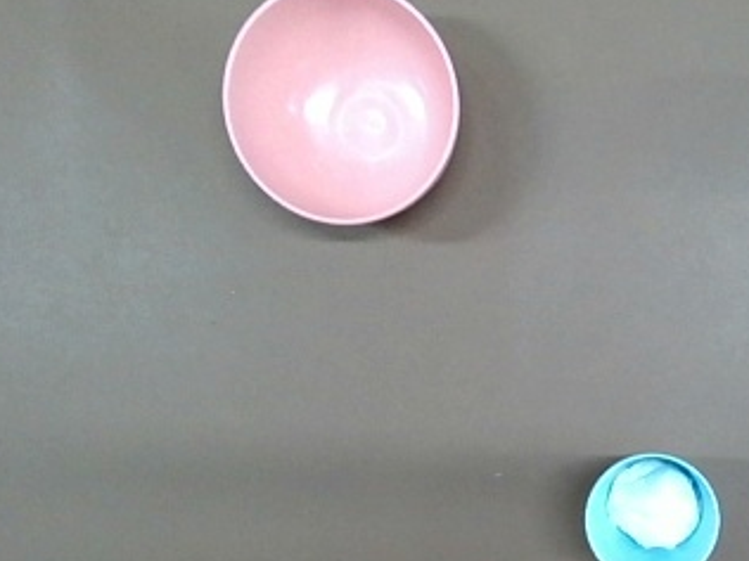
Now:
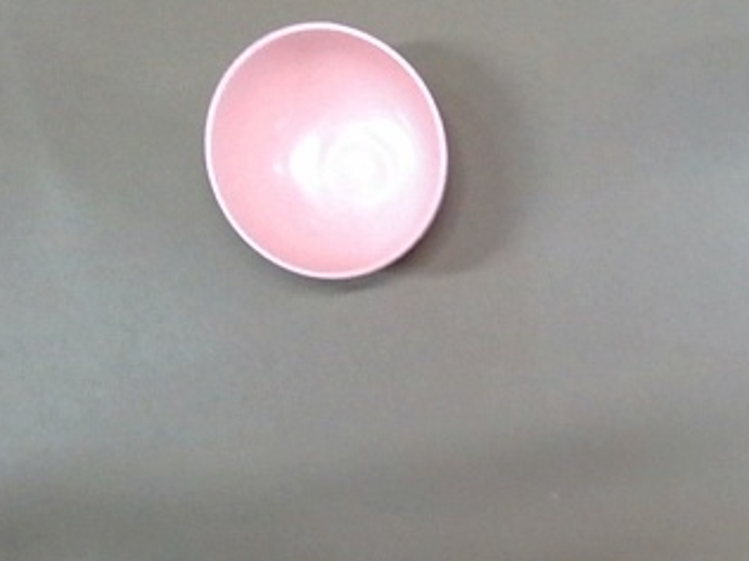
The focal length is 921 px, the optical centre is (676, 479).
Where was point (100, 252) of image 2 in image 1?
[98, 152]
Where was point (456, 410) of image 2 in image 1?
[418, 374]
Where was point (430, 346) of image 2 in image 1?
[405, 308]
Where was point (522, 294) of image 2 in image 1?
[504, 275]
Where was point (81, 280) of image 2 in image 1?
[73, 176]
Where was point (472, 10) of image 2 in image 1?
out of view
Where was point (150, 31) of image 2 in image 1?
out of view
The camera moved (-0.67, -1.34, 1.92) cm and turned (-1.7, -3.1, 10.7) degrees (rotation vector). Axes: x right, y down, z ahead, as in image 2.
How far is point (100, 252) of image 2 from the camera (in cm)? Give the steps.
Same point in image 1: (98, 152)
Lens distortion: too large to triangulate
Estimated depth ≈ 56.6 cm
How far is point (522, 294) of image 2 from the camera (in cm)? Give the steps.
Same point in image 1: (504, 275)
Lens distortion: small
With the camera's turn undone = (504, 275) rotated by (1.7, 3.1, -10.7) degrees = (517, 279)
Parallax in y = 279 - 294 = -15 px
Pixels from centre = 279 - 479 = -200 px
Depth = (focal length * move down - pixels from centre * move ahead) / parallax = (921 * (-1.34) - (-200) * 1.92) / (-15) = (-1234.14 - (-384)) / (-15) = -850.14 / (-15) = 56.7 cm
